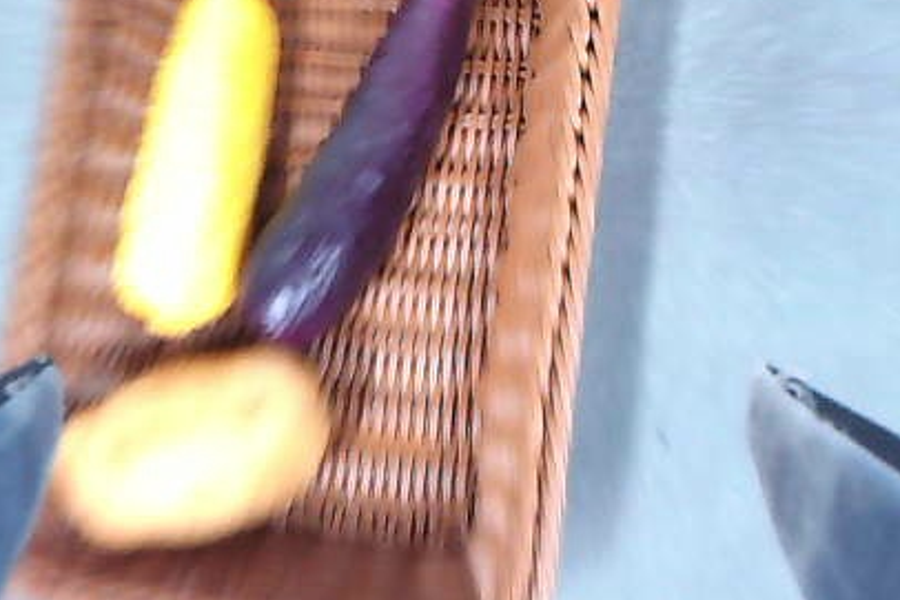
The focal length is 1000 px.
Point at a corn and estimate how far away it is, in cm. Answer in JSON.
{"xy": [198, 182], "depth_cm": 34.4}
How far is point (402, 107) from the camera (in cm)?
34.3
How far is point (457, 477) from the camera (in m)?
0.360
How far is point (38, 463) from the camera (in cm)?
10.2
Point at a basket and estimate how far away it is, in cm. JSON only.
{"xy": [568, 109], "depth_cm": 31.1}
